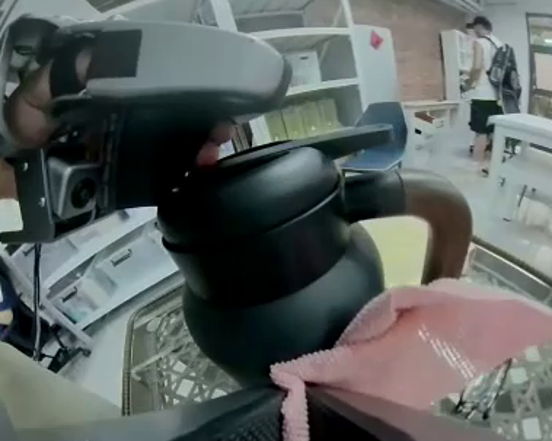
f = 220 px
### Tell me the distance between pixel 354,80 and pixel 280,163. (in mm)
Around 2071 mm.

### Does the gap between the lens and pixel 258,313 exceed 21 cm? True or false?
false

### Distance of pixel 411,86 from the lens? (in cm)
That's 271 cm.

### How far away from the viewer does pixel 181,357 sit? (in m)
Around 0.28 m.

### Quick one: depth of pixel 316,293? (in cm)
Approximately 9 cm.

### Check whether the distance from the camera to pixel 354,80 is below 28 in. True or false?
false

